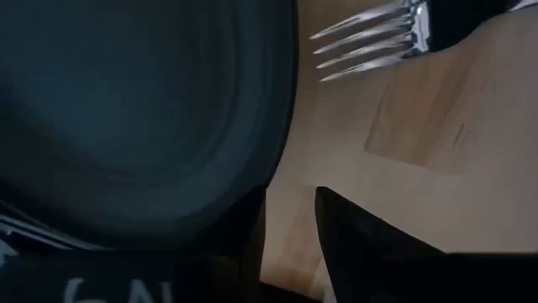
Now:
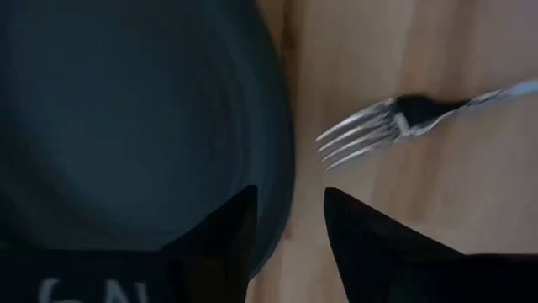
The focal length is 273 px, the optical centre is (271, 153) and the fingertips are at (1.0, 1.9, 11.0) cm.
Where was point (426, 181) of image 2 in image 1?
[439, 113]
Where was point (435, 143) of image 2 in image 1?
[459, 63]
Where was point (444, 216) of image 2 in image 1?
[451, 159]
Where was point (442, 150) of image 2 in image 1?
[466, 72]
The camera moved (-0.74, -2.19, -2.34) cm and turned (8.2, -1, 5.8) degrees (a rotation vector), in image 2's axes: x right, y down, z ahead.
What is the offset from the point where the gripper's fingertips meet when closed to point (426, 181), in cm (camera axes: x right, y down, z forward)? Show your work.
Same point in image 1: (439, 113)
Lens distortion: small
With the camera's turn undone = (439, 113) rotated by (-8.2, 1, -5.8) degrees = (440, 135)
Disparity in y = 135 - 181 = -46 px
Pixels from centre = 135 - 153 = -18 px
Depth = (focal length × move down - pixels from centre × move ahead) / disparity = (273 × (-2.19) - (-18) × (-2.34)) / (-46) = (-597.87 - 42.12) / (-46) = -639.99 / (-46) = 13.9 cm
Right of the camera = (x - centre x) × depth / focal length = (426 - 271) × 13.9 / 273 = 7.9 cm
Down from the camera = (y - centre y) × depth / focal length = (181 - 153) × 13.9 / 273 = 1.4 cm
Offset = (right, down, depth) - fingertips = (7.9, 1.4, 13.9) - (1.0, 1.9, 11.0) = (6.9, -0.5, 2.9) cm
If I closed now, would that point be between the fingertips? no
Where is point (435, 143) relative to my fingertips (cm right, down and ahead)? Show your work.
Same point in image 1: (459, 63)
Lens distortion: small
With the camera's turn undone = (459, 63) rotated by (-8.2, 1, -5.8) degrees = (450, 86)
Disparity in y = 86 - 143 = -57 px
Pixels from centre = 86 - 153 = -67 px
Depth = (focal length × move down - pixels from centre × move ahead) / disparity = (273 × (-2.19) - (-67) × (-2.34)) / (-57) = (-597.87 - 156.78) / (-57) = -754.65 / (-57) = 13.2 cm
Right of the camera = (x - centre x) × depth / focal length = (435 - 271) × 13.2 / 273 = 7.9 cm
Down from the camera = (y - centre y) × depth / focal length = (143 - 153) × 13.2 / 273 = -0.5 cm
Offset = (right, down, depth) - fingertips = (7.9, -0.5, 13.2) - (1.0, 1.9, 11.0) = (6.9, -2.4, 2.2) cm
If I closed now, would that point be between the fingertips? no
